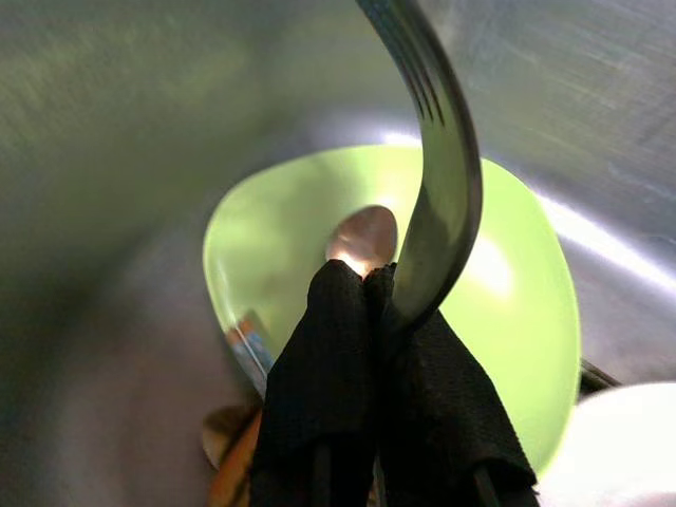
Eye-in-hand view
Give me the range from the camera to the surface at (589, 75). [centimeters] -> It's 23.5 cm away.
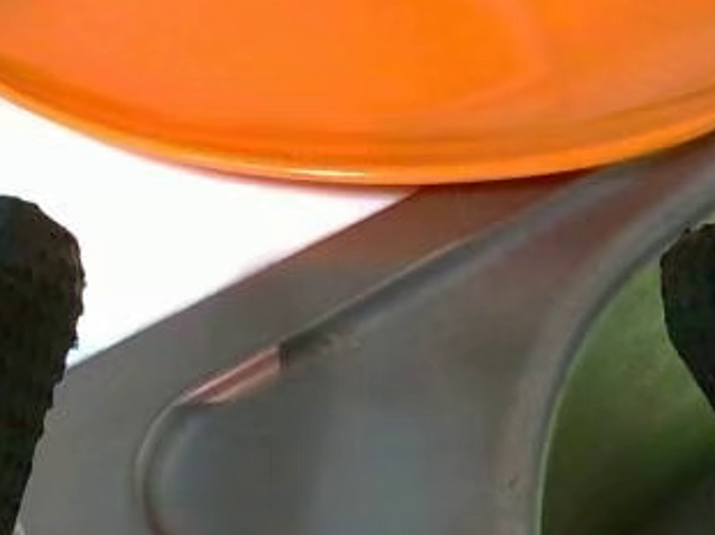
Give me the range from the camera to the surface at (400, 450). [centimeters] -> It's 14.9 cm away.
